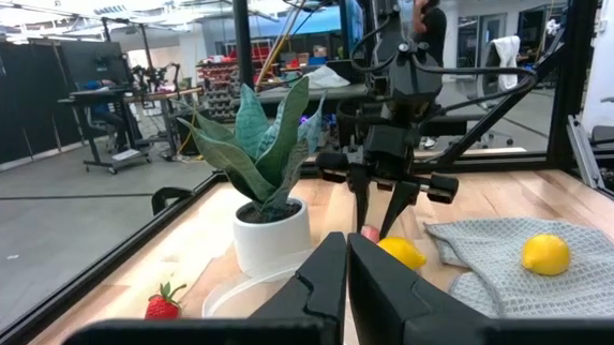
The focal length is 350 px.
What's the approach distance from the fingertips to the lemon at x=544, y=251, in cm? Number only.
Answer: 21.3
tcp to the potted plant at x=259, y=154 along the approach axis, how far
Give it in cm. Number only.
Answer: 29.1
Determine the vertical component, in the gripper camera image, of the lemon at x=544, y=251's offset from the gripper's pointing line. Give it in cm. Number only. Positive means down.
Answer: 12.6
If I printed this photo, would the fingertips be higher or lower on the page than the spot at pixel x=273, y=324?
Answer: higher
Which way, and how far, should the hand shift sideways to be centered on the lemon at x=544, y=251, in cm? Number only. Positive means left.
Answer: -22.6
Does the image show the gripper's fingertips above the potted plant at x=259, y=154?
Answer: no
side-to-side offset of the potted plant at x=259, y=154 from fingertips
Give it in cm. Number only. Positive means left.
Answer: 7.3
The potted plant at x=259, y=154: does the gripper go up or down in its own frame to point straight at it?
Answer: down
